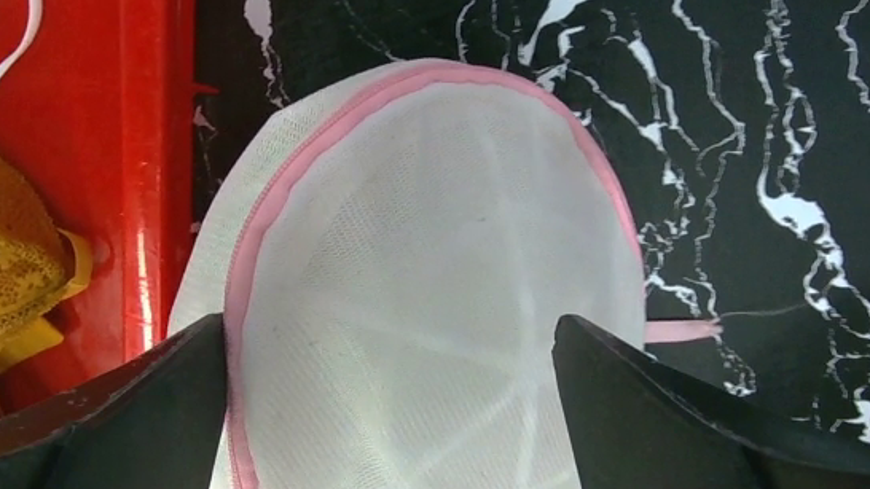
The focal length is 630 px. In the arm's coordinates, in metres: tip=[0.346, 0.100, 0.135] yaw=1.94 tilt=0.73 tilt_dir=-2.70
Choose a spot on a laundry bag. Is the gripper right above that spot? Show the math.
Laundry bag: at (423, 340)
Going straight down, the gripper lands at: (392, 319)
Gap right in the picture ≈ 0.007 m
Gap up in the picture ≈ -0.007 m
Picture right, in the arm's axes = (cos(yaw), sin(yaw)) = (cos(1.94), sin(1.94)) = (-0.361, 0.933)
Picture up, in the arm's axes = (-sin(yaw), cos(yaw)) = (-0.933, -0.361)
Move = gap right × picture right + gap up × picture up = 0.007 × (-0.361, 0.933) + (-0.007) × (-0.933, -0.361) = (0.004, 0.009) m
Target = tip + move = (0.346, 0.100) + (0.004, 0.009) = (0.350, 0.109) m
Distance to move = √(0.004² + 0.009²) = 0.010 m
Lined up (within 0.02 m)? 0.010 < 0.02, so yes
